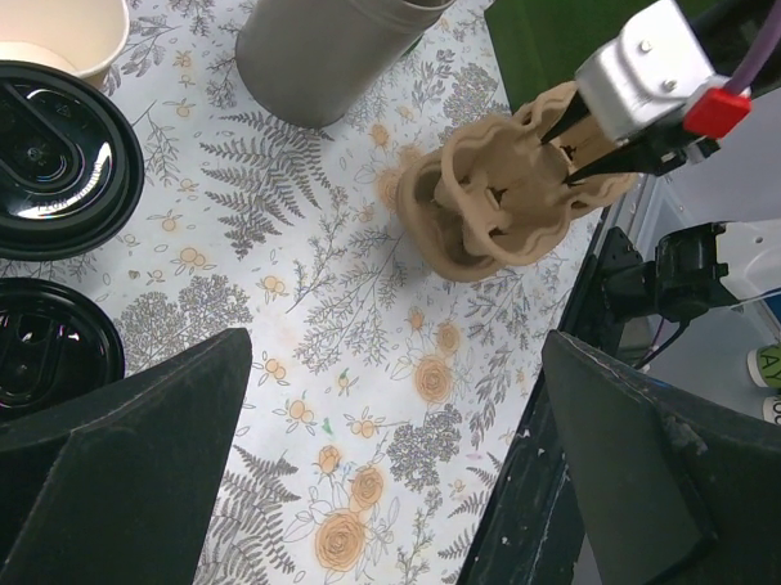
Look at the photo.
The gap between the jaw tips and the lid at x=70, y=148 is about 0.177 metres.
Distance from the claw tips to the lidless tan cup at x=64, y=16 is estimated at 0.279 metres.
